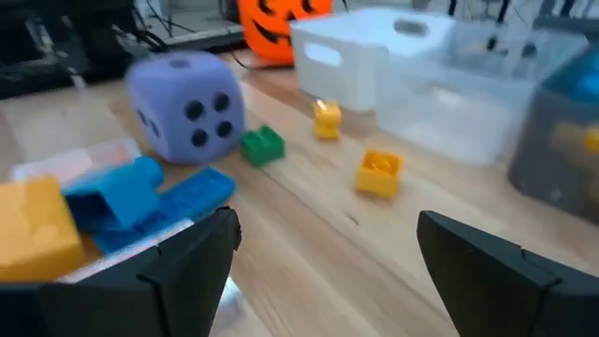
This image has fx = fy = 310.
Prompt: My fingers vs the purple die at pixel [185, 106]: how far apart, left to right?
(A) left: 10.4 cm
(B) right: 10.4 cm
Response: (A) left: 10.4 cm

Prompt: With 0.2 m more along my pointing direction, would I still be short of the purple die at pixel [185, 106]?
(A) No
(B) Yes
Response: (A) No

